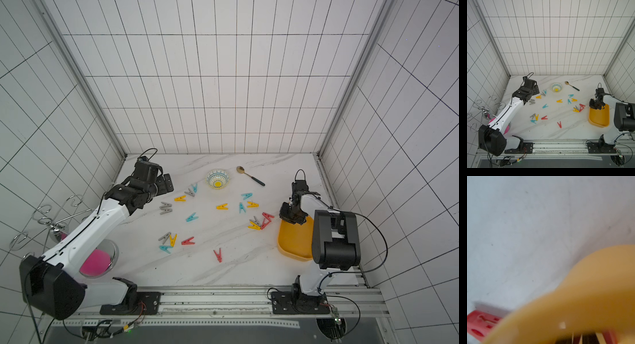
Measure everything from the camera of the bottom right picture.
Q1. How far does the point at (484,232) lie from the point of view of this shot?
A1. 10.5 centimeters.

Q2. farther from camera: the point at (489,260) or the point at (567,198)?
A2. The point at (489,260).

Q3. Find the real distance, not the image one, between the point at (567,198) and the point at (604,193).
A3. 2.0 centimeters.

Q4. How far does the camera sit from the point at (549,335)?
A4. 8.9 centimeters.

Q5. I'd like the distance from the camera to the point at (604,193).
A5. 6.7 centimeters.

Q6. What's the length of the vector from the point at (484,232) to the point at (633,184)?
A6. 9.6 centimeters.

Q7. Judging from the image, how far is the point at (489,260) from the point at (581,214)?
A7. 7.3 centimeters.

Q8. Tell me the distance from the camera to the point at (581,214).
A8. 7.5 centimeters.

